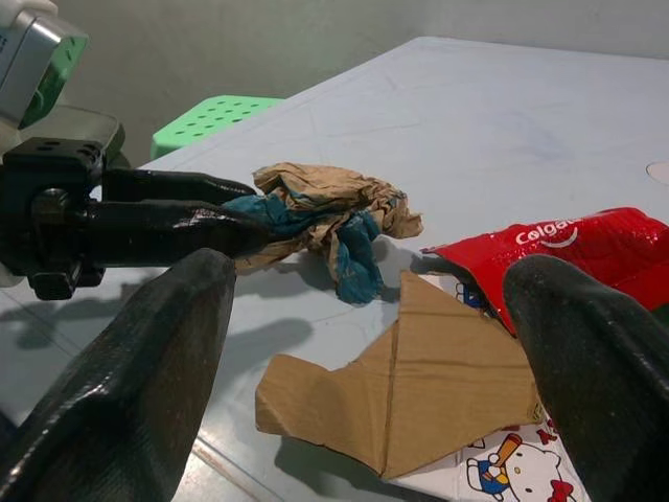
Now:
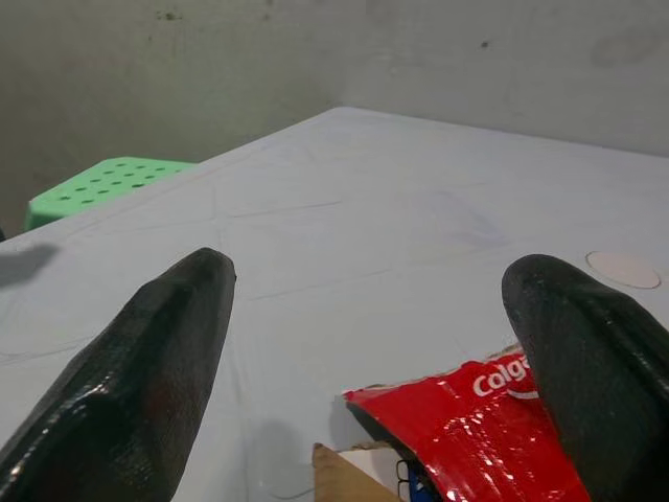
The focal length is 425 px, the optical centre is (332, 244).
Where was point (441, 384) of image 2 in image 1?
[492, 237]
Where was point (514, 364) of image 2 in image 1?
[549, 226]
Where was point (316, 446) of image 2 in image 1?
[401, 270]
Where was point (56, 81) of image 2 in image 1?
[162, 27]
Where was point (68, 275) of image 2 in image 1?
[217, 176]
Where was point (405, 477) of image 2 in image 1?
[461, 291]
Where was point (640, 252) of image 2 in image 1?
out of view
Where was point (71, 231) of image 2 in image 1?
[211, 147]
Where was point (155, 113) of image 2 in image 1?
[247, 53]
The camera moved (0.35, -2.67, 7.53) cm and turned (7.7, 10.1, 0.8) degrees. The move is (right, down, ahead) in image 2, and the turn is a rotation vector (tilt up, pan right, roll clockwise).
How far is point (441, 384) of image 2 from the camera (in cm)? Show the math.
In image 1: (492, 237)
Lens distortion: small
Without the rotation = (492, 237) rotated by (-7.7, -10.1, -0.8) degrees = (412, 292)
Shift in y = 292 - 384 = -92 px
Pixels from centre = 292 - 244 = 48 px
Depth = (focal length * move down - pixels from centre * move ahead) / shift = (425 * (-2.67) - 48 * 7.53) / (-92) = (-1134.75 - 361.44) / (-92) = -1496.19 / (-92) = 16.3 cm
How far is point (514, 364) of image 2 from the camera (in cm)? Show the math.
In image 1: (549, 226)
Lens distortion: small
Without the rotation = (549, 226) rotated by (-7.7, -10.1, -0.8) degrees = (462, 280)
Shift in y = 280 - 364 = -84 px
Pixels from centre = 280 - 244 = 36 px
Depth = (focal length * move down - pixels from centre * move ahead) / shift = (425 * (-2.67) - 36 * 7.53) / (-84) = (-1134.75 - 271.08) / (-84) = -1405.83 / (-84) = 16.7 cm
